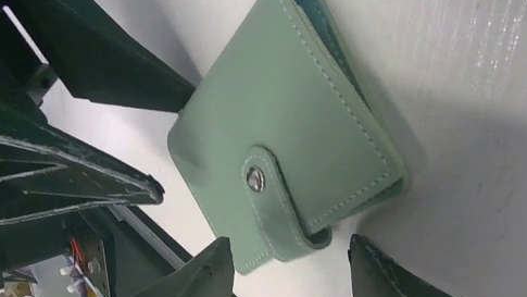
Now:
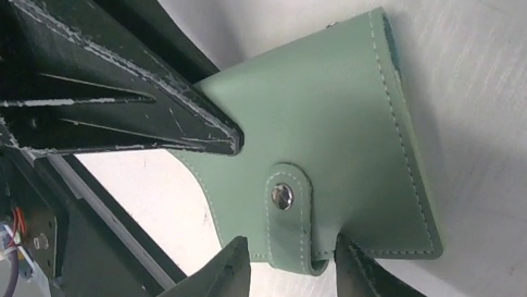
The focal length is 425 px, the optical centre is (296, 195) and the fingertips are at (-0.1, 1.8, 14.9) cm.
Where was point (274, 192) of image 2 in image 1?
[249, 177]
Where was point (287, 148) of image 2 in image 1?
[249, 131]
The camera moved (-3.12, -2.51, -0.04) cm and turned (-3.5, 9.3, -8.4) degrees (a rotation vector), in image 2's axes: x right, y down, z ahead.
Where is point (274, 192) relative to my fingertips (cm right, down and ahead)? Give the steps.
Match in image 1: (249, 177)
Lens distortion: small
With the camera's turn undone = (249, 177) rotated by (3.5, -9.3, 8.4) degrees = (182, 138)
Parallax in x = 182 − 274 = -92 px
Pixels from centre = 182 − 296 = -114 px
Depth = (focal length × move right − pixels from centre × move ahead) / parallax = (425 × (-3.12) − (-114) × (-0.04)) / (-92) = (-1326 − 4.56) / (-92) = -1330.56 / (-92) = 14.5 cm
Right of the camera = (x − centre x) × depth / focal length = (274 − 296) × 14.5 / 425 = -0.8 cm
Down from the camera = (y − centre y) × depth / focal length = (192 − 195) × 14.5 / 425 = -0.1 cm
Offset = (right, down, depth) − fingertips = (-0.8, -0.1, 14.5) − (-0.1, 1.8, 14.9) = (-0.7, -1.9, -0.4) cm
Between the fingers? maybe
